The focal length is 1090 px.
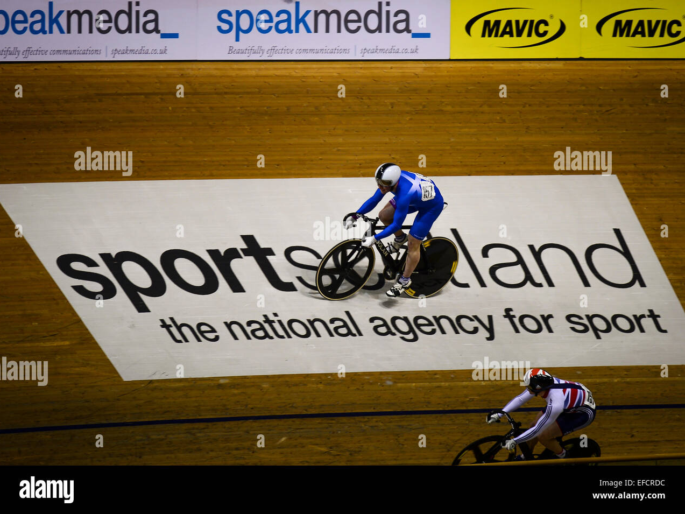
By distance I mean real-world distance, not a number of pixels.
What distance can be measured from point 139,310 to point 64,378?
106cm

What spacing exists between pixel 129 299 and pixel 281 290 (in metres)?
1.62

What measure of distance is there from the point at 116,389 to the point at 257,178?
2697mm

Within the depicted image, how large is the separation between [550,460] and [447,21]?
5082 millimetres

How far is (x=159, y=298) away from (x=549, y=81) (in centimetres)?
484

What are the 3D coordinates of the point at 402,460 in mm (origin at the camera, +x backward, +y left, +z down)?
(-11383, -622, 2122)

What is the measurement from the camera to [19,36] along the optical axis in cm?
1168

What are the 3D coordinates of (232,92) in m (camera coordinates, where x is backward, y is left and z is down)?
(-11.84, 1.19, -1.78)

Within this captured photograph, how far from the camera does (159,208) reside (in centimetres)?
1177

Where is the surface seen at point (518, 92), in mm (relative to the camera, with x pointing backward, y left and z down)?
(-11922, -1924, -1789)

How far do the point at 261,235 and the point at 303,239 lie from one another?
17.7 inches

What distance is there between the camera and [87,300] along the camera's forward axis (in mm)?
11695

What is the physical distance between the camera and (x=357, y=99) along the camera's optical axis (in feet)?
38.9

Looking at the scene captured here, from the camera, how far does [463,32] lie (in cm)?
1176

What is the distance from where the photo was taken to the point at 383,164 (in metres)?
10.5

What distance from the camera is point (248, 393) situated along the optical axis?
38.0 feet

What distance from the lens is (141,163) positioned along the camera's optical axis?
1180cm

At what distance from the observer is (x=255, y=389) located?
11601mm
